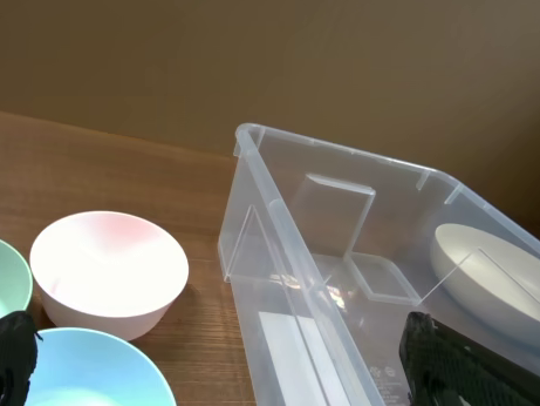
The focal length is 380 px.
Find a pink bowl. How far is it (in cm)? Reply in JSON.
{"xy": [109, 264], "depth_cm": 34.4}
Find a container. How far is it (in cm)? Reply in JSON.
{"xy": [362, 242], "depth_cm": 48.4}
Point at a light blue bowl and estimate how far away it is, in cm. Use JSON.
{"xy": [94, 371], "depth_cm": 23.9}
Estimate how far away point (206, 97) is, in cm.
59.0
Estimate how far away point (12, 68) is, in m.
0.526
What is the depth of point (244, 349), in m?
0.318
